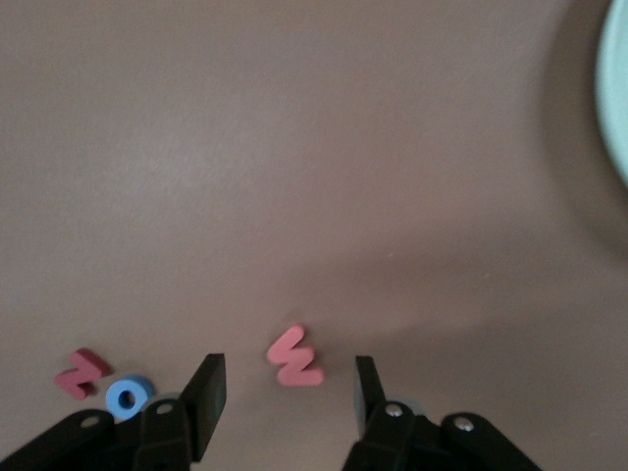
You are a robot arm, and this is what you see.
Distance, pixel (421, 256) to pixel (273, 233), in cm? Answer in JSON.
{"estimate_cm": 8.5}
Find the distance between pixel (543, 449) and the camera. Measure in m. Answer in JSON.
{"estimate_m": 0.219}
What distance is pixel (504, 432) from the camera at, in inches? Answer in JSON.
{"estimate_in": 8.6}
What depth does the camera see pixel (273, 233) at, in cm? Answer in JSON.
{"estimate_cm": 21.6}
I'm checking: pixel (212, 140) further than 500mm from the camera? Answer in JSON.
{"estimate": false}
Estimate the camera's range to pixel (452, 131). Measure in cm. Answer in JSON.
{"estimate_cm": 20.7}
